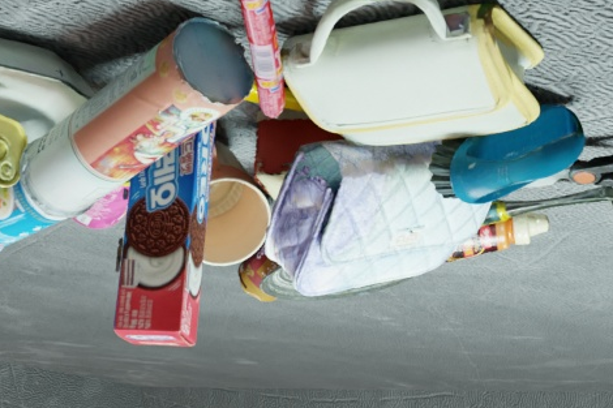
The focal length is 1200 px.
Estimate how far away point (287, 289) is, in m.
1.19
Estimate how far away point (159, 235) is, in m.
0.94
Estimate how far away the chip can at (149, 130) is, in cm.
88.9
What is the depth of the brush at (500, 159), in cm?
90.0
